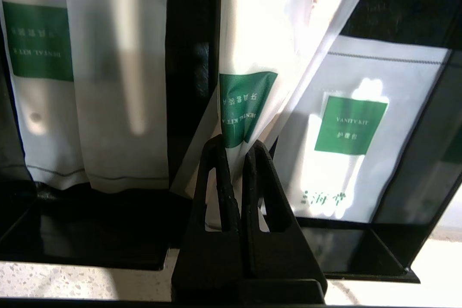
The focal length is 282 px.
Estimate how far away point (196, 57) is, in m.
0.126
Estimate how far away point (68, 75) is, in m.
0.120
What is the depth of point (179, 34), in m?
0.121
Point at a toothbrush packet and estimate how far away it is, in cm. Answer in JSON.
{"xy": [247, 104], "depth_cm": 11.9}
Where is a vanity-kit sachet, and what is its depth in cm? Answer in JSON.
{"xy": [348, 129], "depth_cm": 13.7}
